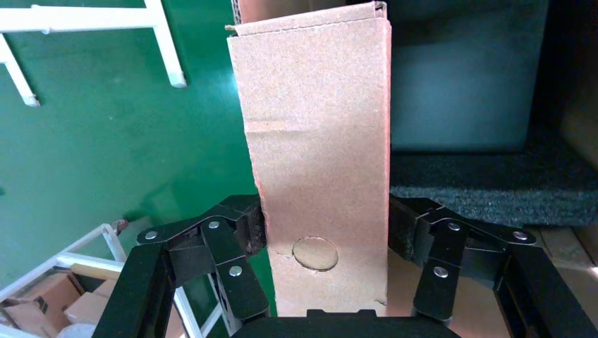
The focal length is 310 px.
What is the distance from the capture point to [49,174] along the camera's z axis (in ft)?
4.89

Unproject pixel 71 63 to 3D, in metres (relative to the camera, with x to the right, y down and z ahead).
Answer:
(-0.798, -0.385, 1.063)

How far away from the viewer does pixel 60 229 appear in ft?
5.77

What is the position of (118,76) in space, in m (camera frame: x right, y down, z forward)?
(-0.609, -0.325, 1.025)

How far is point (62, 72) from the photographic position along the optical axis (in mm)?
1107

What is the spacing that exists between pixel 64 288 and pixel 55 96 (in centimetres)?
73.4

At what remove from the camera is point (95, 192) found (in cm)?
143.7

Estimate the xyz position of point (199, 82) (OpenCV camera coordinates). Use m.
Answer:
(-0.304, -0.275, 0.932)

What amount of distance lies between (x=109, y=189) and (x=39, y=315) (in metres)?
0.53

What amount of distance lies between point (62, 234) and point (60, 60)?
1.17 meters

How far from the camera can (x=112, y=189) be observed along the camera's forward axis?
137.5 cm

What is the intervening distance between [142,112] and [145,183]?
0.34m

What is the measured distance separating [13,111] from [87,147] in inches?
15.06

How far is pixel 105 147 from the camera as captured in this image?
4.062 feet

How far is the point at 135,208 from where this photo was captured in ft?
4.58

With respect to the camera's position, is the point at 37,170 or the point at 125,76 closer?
the point at 125,76

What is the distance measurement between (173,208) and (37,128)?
689 mm

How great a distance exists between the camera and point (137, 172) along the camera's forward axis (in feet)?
4.11

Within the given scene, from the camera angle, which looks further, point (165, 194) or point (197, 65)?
point (165, 194)

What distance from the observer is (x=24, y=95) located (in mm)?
1229
